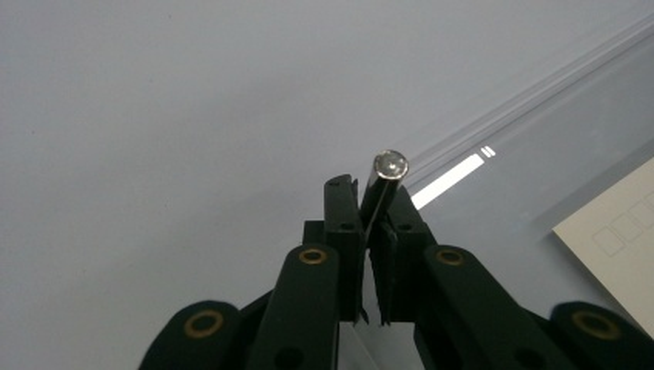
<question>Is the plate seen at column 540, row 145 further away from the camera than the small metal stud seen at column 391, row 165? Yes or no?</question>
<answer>Yes.</answer>
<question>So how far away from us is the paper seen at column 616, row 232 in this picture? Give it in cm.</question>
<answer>13.3</answer>
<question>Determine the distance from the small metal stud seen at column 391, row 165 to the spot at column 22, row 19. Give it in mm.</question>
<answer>233</answer>
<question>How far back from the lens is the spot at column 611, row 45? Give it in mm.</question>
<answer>181</answer>
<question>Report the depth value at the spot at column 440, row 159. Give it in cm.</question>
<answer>14.8</answer>
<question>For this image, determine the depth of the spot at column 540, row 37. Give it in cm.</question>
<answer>18.4</answer>
